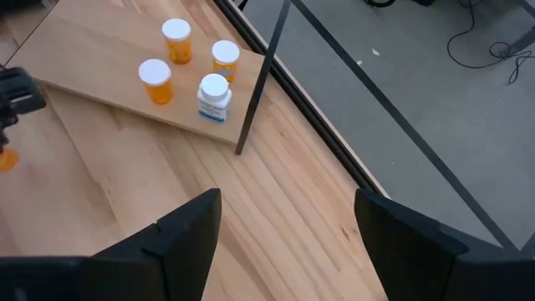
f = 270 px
In a left-to-right mirrored copy of this picture, which half holds the white cap @ 155,70: right or left?
A: left
B: right
Answer: B
A crop window starts centred on the image; to move it farther from the white cap @ 155,70, should it slide right or left?
A: right
B: left
Answer: A
